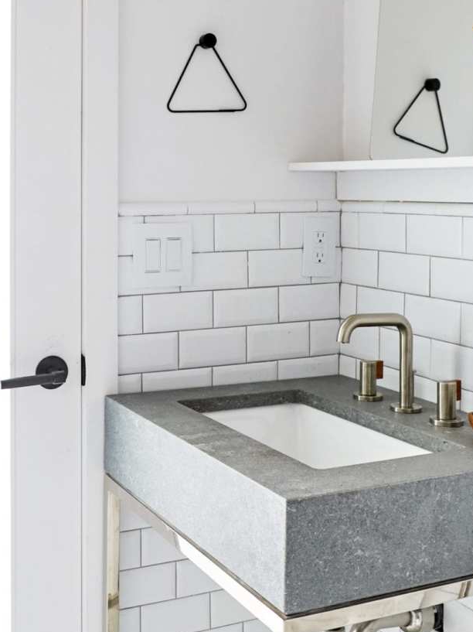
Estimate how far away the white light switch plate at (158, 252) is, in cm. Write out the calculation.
Edges: (162, 222), (162, 290)
Physical size ≈ 14.2 cm
Size in the image = 290 - 222 = 68 px
Focal length ≈ 930 px
Depth = focal length * physical size / size in the image = 930 * 14.2 / 68 = 194.2 cm
